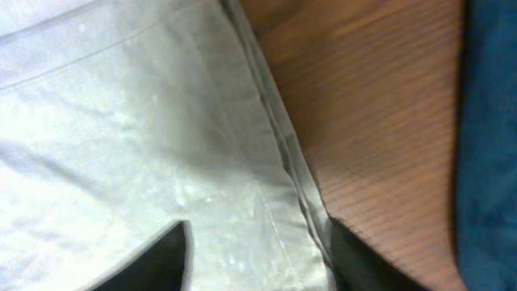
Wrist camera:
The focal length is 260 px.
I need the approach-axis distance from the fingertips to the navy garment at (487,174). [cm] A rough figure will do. 3 centimeters
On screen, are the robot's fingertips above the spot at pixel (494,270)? Yes
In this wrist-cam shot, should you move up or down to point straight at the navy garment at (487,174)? Up
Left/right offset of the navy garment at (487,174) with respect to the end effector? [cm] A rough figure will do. 10 centimeters right
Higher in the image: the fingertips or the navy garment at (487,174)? The navy garment at (487,174)
